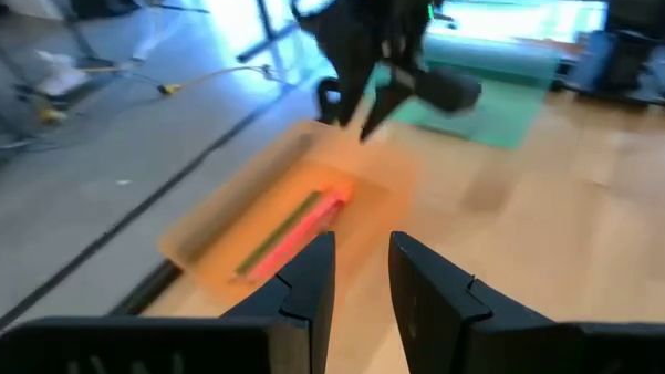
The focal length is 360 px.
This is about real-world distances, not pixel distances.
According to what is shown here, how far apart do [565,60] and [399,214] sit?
42.4 cm

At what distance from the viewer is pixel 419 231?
1.392ft

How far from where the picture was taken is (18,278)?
1.628m

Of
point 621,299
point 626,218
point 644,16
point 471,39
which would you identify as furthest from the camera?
point 471,39

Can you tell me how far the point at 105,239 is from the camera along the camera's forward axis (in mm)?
1731

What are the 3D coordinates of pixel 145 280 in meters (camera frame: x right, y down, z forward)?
(-0.214, 0.107, 0.405)

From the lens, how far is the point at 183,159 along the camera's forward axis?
7.006ft

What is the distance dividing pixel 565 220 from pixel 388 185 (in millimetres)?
210

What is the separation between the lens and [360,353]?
0.335m

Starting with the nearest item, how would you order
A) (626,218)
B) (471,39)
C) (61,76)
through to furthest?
(626,218) < (471,39) < (61,76)

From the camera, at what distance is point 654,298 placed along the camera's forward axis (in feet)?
1.091

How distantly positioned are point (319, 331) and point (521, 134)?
530 millimetres

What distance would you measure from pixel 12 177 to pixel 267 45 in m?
2.112

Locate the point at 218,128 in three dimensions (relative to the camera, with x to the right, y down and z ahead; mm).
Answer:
(-742, -378, 2333)

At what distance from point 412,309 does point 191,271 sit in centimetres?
39.2

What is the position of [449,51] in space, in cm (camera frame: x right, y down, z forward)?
(21.1, -24.3, 64.4)

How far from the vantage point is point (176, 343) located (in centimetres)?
3.5

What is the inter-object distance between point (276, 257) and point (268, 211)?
7.6 cm

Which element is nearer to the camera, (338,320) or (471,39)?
(338,320)

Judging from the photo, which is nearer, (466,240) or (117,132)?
(466,240)

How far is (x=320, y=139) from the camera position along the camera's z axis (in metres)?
0.508

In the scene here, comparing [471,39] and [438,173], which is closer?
[438,173]

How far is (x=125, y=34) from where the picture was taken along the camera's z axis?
386.0 centimetres
